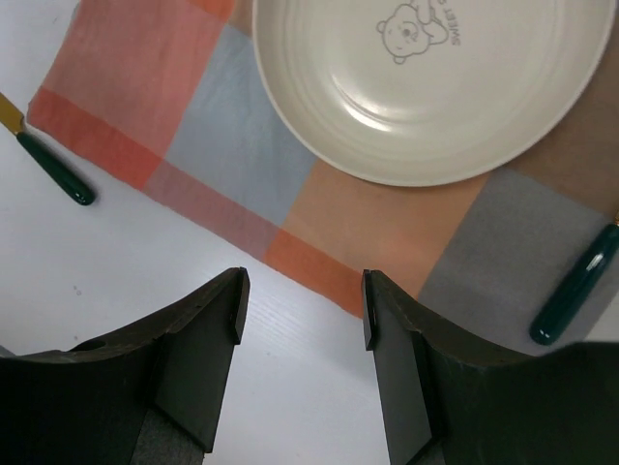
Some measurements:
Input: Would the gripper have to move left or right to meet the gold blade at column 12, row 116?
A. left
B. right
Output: A. left
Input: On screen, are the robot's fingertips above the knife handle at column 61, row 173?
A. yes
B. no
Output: B. no
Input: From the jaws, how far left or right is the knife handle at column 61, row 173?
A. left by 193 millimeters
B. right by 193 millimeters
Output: A. left by 193 millimeters
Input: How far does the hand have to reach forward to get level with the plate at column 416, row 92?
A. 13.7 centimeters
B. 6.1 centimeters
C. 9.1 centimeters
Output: A. 13.7 centimeters
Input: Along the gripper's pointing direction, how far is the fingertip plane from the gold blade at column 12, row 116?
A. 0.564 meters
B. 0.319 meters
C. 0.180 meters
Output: C. 0.180 meters
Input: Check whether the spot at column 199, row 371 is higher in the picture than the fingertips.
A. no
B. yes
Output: A. no
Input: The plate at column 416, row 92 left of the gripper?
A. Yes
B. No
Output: B. No
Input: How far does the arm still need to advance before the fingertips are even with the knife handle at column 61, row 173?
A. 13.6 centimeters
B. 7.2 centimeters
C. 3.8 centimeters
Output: A. 13.6 centimeters
